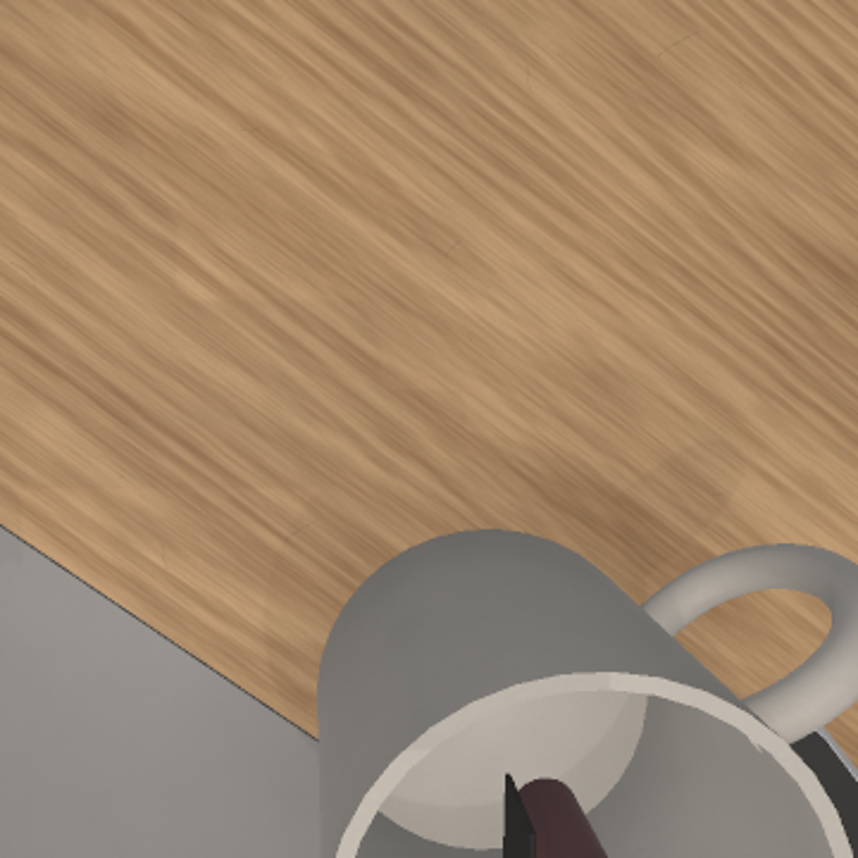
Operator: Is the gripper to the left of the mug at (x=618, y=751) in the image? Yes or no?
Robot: Yes
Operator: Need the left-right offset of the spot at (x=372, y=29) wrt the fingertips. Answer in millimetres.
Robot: 26 millimetres to the right or so.
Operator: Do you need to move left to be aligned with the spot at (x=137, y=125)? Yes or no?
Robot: Yes
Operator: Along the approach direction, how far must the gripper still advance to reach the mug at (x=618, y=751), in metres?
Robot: Something like 0.099 metres.
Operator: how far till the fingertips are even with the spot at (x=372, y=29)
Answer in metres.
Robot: 0.103 metres ahead.
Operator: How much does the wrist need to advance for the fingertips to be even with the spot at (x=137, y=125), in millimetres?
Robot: Something like 103 millimetres.
